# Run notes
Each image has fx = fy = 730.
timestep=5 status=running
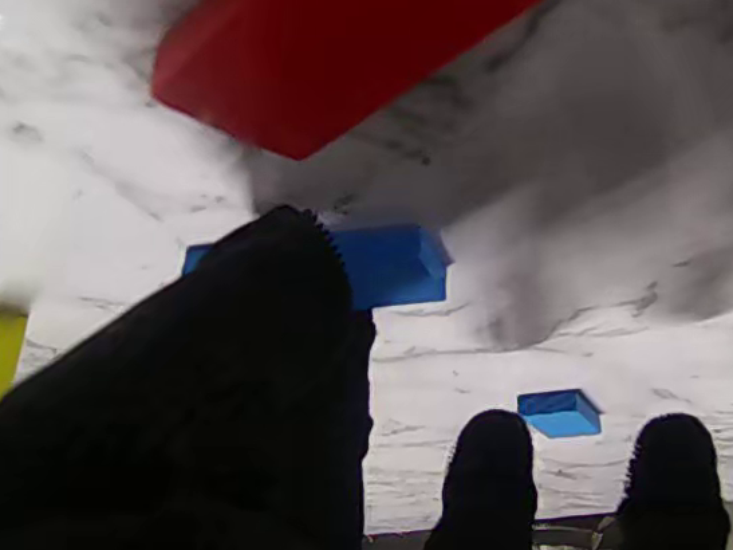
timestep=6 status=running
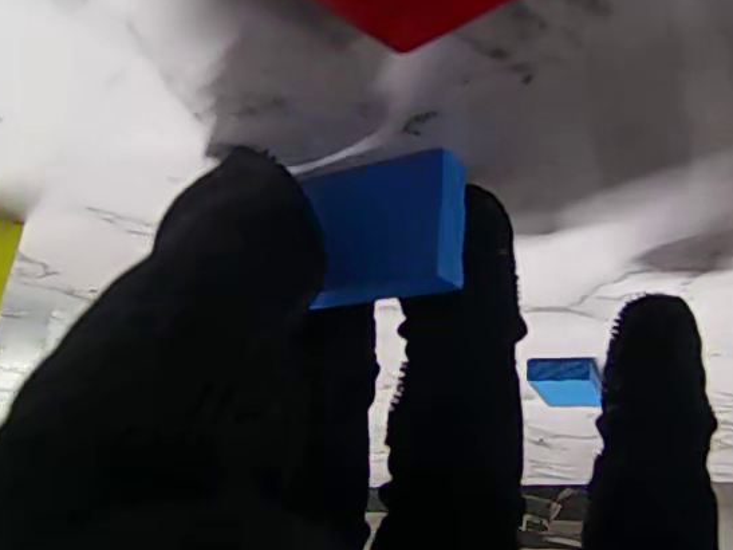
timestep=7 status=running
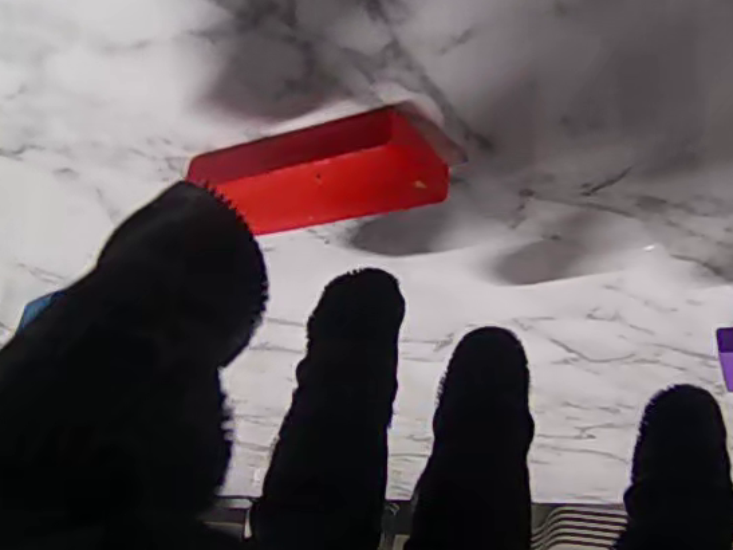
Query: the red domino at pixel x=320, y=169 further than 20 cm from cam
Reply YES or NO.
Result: NO
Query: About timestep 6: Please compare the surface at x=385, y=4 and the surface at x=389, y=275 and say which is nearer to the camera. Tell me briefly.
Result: the surface at x=385, y=4
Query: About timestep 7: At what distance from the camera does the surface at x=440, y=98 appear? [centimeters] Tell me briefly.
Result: It's about 10.9 cm away.
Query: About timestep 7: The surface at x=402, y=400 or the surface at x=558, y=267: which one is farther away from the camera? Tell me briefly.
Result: The more distant is the surface at x=402, y=400.
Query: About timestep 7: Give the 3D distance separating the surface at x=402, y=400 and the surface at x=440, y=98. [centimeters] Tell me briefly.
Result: It comes to 21.2 cm.
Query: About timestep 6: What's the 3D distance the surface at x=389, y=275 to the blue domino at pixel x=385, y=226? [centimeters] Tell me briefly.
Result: Around 0.8 cm.
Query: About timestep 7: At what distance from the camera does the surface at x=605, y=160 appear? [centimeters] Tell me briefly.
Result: It's 11.9 cm away.
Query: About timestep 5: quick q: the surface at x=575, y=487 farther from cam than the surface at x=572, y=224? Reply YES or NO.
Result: YES
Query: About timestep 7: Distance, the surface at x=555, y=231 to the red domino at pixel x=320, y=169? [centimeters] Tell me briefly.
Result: It comes to 5.3 cm.
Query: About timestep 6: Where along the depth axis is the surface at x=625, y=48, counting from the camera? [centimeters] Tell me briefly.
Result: Roughly 8.1 cm from the viewpoint.
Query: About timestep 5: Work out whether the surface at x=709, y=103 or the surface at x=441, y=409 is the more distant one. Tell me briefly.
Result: Farther: the surface at x=441, y=409
